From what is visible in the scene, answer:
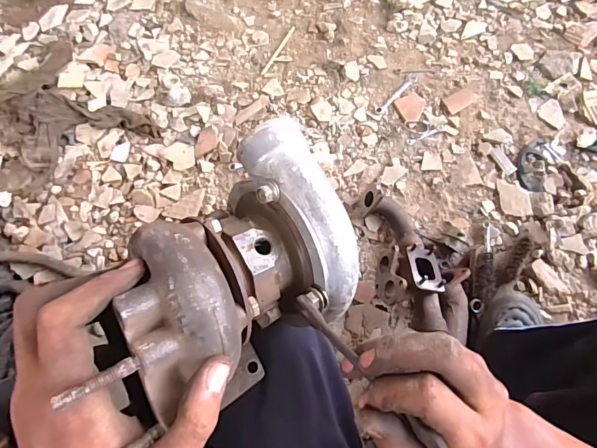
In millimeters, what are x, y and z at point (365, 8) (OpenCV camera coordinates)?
(206, -653, 1169)

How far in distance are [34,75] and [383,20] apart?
101.9 centimetres

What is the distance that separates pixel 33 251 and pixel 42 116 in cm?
37.1

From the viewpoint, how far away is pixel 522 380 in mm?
633

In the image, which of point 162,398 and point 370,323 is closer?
point 162,398

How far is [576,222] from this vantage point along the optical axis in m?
0.843

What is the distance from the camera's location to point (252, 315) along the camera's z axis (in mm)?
263

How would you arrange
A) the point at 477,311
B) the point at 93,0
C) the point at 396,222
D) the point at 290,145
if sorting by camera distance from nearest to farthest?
1. the point at 290,145
2. the point at 477,311
3. the point at 396,222
4. the point at 93,0

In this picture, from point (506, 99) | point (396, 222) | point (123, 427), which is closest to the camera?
point (123, 427)

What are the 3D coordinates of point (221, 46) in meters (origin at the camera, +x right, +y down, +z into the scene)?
(-0.220, -0.523, 1.192)

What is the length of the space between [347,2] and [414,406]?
48.67 inches

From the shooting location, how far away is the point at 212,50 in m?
1.193

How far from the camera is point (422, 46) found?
1.098m

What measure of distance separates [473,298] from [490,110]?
49.9 cm

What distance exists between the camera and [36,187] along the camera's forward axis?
3.617ft

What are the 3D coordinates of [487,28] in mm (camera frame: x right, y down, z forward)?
(551, -568, 1090)

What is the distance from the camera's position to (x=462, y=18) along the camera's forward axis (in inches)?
44.08

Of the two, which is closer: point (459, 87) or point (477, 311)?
point (477, 311)

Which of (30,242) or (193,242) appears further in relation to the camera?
(30,242)

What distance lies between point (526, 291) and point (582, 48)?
714 millimetres

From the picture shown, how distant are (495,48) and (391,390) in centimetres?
114.4

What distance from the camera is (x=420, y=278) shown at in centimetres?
74.0

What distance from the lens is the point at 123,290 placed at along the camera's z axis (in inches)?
9.49
